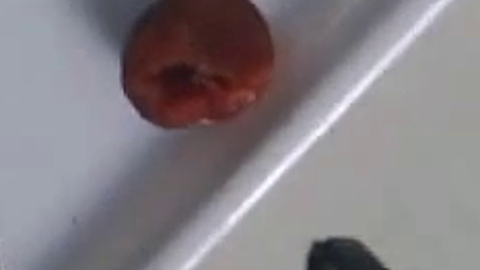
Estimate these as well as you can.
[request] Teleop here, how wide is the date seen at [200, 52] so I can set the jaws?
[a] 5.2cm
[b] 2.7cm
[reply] [b]
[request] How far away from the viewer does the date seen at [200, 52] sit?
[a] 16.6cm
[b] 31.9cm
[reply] [a]
